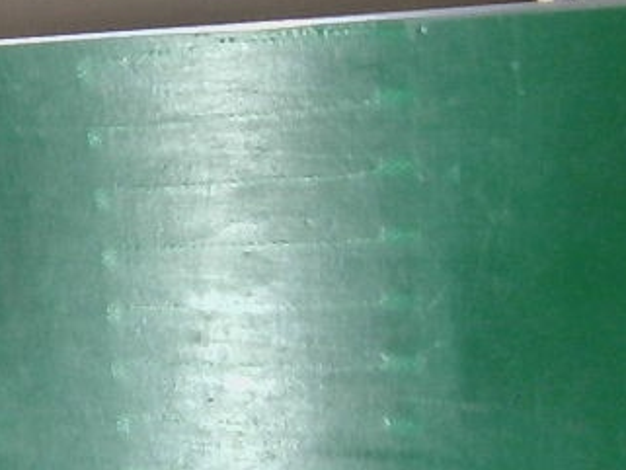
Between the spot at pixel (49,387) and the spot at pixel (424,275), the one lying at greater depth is the spot at pixel (49,387).
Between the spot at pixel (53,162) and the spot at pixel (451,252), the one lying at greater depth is the spot at pixel (53,162).
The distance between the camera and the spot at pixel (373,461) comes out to 212 mm.
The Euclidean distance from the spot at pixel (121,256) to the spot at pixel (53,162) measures 30 mm.
